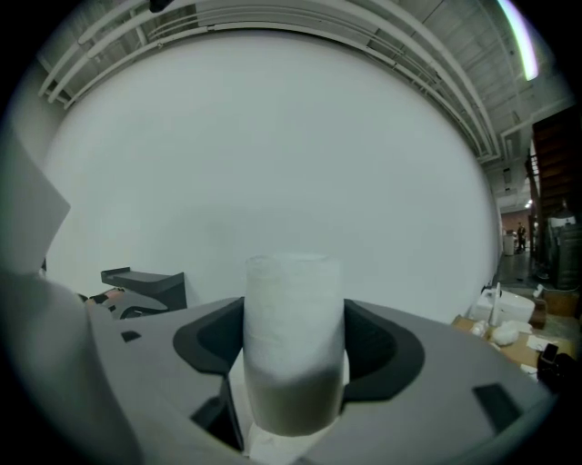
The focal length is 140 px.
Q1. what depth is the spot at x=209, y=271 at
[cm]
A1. approx. 23.7 centimeters

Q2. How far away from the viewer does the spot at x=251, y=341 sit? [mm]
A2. approx. 68 millimeters

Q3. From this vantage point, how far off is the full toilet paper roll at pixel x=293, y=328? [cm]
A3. approx. 6.3 centimeters

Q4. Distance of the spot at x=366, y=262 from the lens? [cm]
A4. approx. 29.4 centimeters

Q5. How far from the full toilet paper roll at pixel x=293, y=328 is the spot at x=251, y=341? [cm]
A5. approx. 2.9 centimeters

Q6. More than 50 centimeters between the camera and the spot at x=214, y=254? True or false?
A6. false

